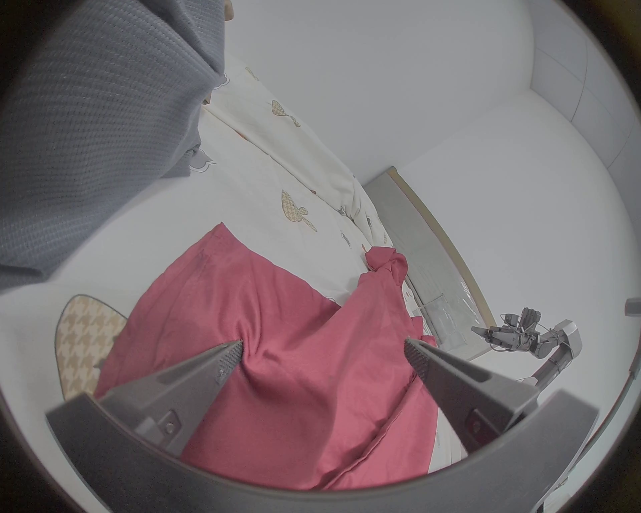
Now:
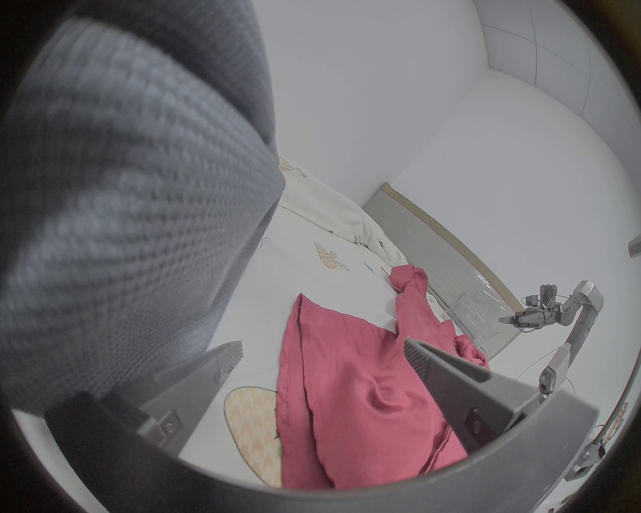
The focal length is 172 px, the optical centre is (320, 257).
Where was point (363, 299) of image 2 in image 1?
[319, 263]
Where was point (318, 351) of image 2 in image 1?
[206, 292]
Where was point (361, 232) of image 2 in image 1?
[349, 203]
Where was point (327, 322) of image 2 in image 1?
[243, 265]
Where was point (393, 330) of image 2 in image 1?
[342, 305]
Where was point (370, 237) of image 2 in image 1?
[358, 211]
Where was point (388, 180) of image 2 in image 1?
[395, 165]
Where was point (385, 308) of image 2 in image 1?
[345, 282]
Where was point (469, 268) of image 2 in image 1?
[454, 273]
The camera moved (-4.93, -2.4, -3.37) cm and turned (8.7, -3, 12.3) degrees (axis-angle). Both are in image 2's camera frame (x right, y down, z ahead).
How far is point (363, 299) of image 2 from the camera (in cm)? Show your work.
In image 1: (319, 263)
Lens distortion: small
Corrected for the turn = (319, 263) rotated by (-8.7, 3, -12.3) degrees = (332, 288)
Shift in x = 332 - 363 = -31 px
Pixels from centre = 332 - 320 = 12 px
Depth = (focal length * move right - pixels from centre * move ahead) / shift = (172 * (-4.93) - 12 * (-3.37)) / (-31) = (-847.96 - (-40.44)) / (-31) = -807.52 / (-31) = 26.0 cm
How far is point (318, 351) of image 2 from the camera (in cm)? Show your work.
In image 1: (206, 292)
Lens distortion: too large to triangulate
Depth by eye ≈ 11.4 cm
